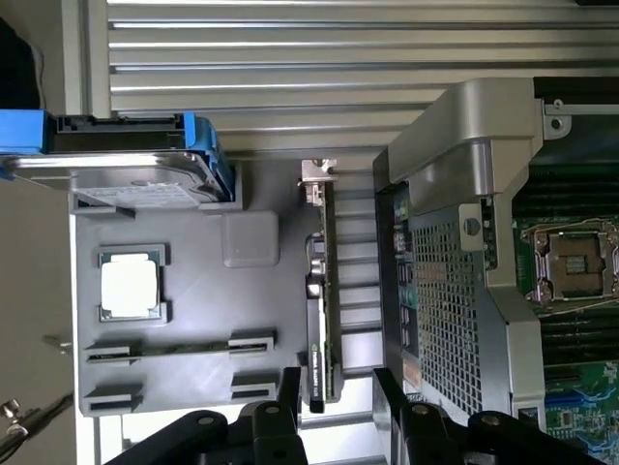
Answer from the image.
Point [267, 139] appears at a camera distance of 340 mm.
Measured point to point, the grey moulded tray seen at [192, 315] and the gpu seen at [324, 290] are 129 mm apart.
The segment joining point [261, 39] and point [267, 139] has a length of 93 mm.
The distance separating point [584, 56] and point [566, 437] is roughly 365 mm.
